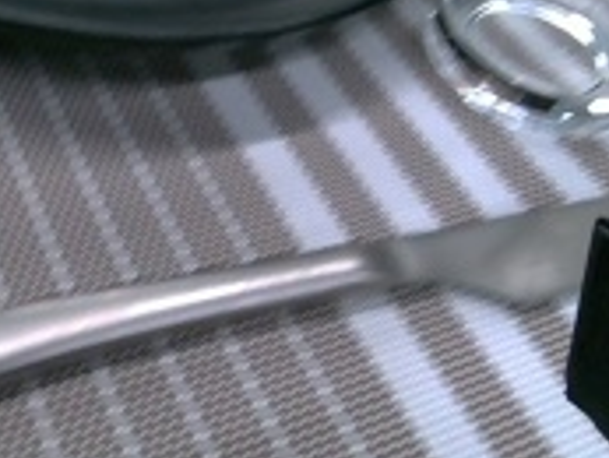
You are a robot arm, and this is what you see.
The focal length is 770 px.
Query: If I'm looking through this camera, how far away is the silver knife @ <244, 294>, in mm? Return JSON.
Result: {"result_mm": 152}
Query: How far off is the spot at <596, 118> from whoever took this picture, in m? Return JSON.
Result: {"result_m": 0.206}
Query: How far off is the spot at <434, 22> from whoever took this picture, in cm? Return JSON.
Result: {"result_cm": 21.8}
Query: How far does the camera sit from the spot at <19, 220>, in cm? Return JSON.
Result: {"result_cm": 15.2}
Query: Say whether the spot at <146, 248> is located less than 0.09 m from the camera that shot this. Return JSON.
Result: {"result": false}
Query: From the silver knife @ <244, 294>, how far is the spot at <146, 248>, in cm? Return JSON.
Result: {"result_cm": 2.3}
